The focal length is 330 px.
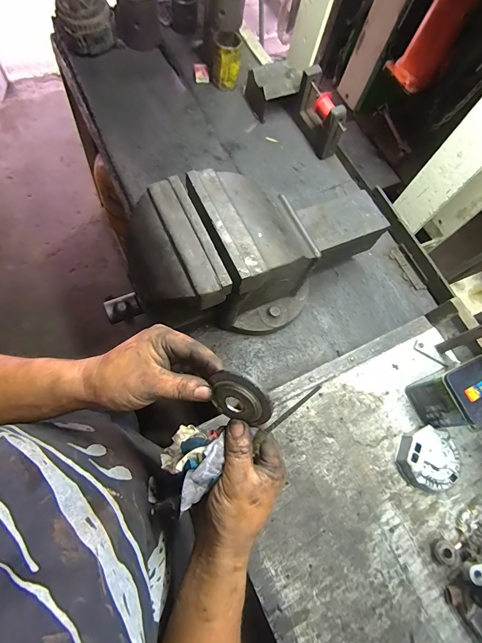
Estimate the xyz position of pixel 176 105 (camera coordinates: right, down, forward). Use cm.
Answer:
(-17.8, -59.8, 91.8)

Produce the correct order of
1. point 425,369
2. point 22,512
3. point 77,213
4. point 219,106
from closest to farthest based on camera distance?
point 22,512 < point 425,369 < point 219,106 < point 77,213

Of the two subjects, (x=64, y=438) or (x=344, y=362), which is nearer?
(x=64, y=438)

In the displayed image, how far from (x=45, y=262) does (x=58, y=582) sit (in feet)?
5.333

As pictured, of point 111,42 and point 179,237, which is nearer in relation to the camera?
point 179,237

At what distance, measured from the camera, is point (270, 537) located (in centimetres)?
56.5

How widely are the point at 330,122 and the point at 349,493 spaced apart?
0.826 m

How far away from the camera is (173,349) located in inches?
13.31

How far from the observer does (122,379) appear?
0.320 meters

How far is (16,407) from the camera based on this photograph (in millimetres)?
345

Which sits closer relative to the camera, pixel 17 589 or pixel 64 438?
pixel 17 589

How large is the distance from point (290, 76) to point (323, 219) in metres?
0.518

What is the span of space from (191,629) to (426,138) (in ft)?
5.525

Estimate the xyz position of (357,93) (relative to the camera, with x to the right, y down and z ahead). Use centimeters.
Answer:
(47.1, -92.2, 134.2)

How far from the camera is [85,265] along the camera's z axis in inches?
63.37

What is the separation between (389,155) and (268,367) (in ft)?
4.149

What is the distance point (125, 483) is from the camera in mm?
348

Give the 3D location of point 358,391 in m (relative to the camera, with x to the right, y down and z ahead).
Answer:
(0.240, 0.143, 0.677)

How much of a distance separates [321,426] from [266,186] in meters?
0.625

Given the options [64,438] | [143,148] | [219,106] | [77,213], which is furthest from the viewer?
[77,213]

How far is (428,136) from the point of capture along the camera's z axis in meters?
1.357

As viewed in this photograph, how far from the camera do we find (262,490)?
1.075ft

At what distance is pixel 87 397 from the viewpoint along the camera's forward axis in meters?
0.330
